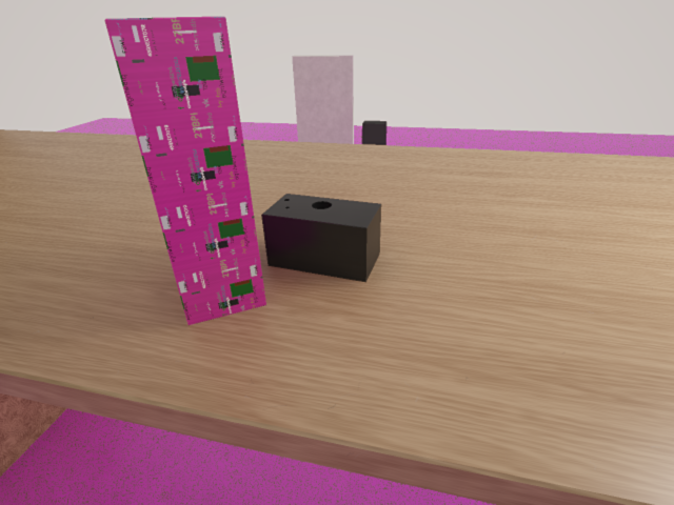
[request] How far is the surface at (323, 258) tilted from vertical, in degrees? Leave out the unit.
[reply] 0
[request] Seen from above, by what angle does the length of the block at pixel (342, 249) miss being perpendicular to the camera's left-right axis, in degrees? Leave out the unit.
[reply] 70
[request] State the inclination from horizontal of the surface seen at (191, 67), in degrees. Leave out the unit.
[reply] 90
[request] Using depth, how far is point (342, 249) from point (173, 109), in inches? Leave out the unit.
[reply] 7
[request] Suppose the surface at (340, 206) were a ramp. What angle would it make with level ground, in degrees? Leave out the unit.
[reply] 0
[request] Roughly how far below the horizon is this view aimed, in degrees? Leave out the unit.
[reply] 30
